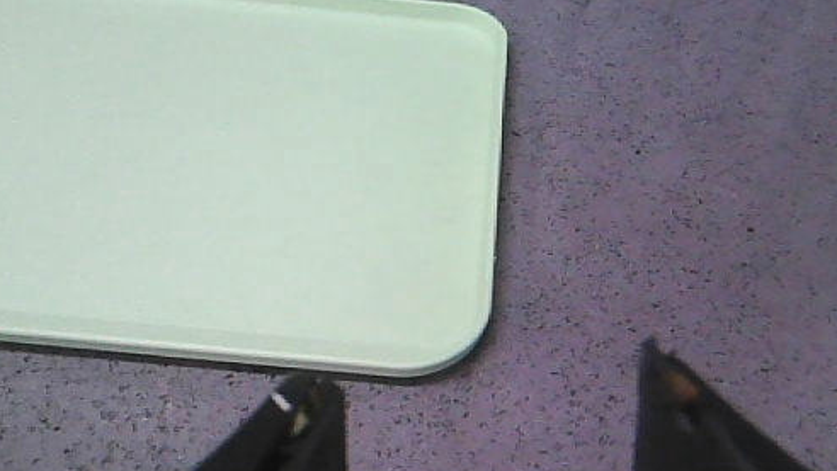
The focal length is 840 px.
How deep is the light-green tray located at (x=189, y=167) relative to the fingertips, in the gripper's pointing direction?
279 millimetres
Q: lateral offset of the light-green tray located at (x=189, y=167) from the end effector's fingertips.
Left 138 millimetres
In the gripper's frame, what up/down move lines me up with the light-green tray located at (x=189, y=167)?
Down 55 millimetres
